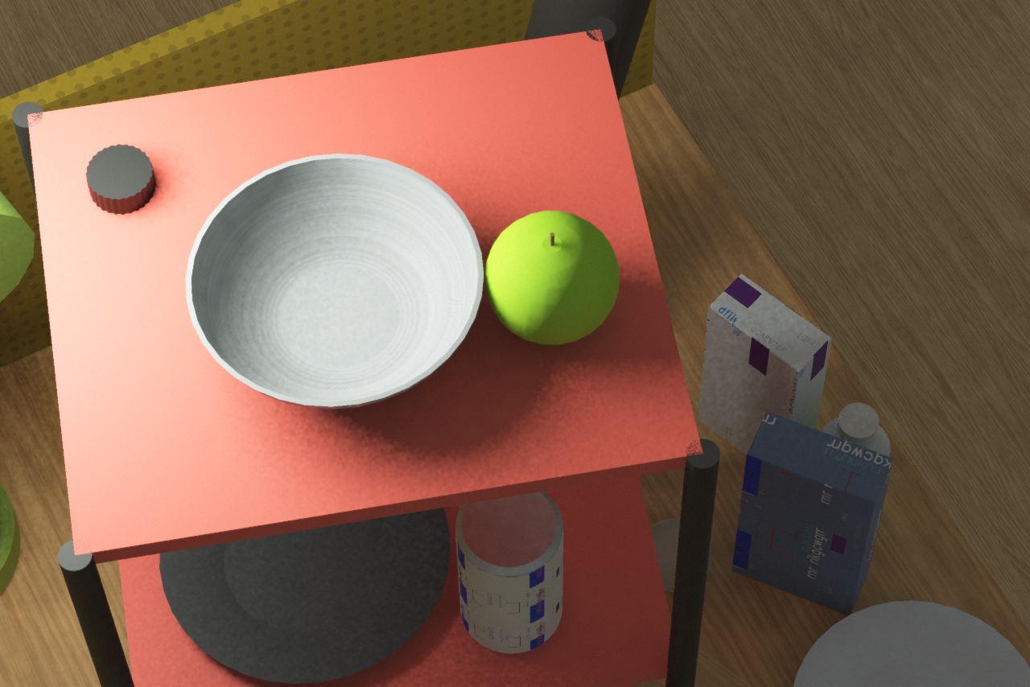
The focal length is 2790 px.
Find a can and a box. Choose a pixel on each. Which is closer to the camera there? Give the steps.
Can: at (510, 570), depth: about 168.8 cm
Box: at (809, 512), depth: about 202.4 cm
Depths: 168.8 < 202.4
Closer: can
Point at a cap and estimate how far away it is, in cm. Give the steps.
Location: (121, 178)
Edges: (113, 145), (127, 212)
Size in pixels = sqrt((127 - 113)^2 + (212 - 145)^2) = 68 px
True size: about 4.2 cm
Distance from the camera = focal length * true size / size in pixels = 2790 * 4.2 / 68 = 172.3 cm
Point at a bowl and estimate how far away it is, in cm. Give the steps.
Location: (334, 281)
Edges: (187, 294), (482, 268)
Size in pixels = sqrt((482 - 187)^2 + (294 - 268)^2) = 296 px
True size: about 16.4 cm
Distance from the camera = focal length * true size / size in pixels = 2790 * 16.4 / 296 = 154.6 cm
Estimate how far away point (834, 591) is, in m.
2.110
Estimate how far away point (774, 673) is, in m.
2.111
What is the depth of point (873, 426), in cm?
206.6
